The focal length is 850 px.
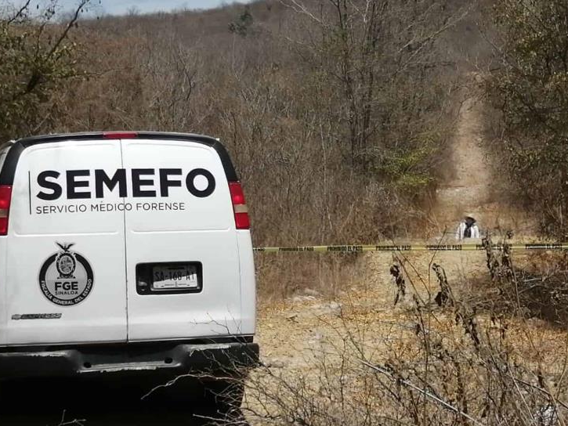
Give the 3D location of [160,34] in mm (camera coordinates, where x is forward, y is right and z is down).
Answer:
(36197, -5227, -7607)

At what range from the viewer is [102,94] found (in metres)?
21.7

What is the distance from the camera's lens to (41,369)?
567 centimetres

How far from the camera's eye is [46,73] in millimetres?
9520

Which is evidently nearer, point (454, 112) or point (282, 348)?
point (282, 348)

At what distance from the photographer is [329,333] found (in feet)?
33.8

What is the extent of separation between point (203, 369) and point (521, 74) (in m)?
8.90

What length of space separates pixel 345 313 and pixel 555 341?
17.0 feet

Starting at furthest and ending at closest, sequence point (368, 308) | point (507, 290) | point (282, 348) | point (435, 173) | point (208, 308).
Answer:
1. point (435, 173)
2. point (368, 308)
3. point (282, 348)
4. point (208, 308)
5. point (507, 290)

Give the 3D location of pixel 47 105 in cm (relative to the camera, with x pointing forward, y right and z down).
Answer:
(1474, -410, -187)

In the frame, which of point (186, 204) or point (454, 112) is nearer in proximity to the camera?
point (186, 204)

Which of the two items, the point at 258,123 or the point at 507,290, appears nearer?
the point at 507,290

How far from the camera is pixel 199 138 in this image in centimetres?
628

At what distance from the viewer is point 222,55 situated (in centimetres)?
3989

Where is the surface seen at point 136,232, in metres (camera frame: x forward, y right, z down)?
(5.93, -1.03, 0.14)

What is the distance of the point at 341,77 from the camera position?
2224cm

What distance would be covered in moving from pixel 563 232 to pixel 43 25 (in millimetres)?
7286

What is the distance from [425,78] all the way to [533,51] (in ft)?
37.7

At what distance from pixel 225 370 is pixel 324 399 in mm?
950

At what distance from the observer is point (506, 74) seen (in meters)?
13.4

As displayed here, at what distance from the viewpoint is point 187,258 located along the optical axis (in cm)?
596

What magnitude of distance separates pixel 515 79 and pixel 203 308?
8.72 meters

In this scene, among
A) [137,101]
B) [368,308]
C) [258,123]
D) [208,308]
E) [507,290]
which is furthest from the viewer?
[137,101]
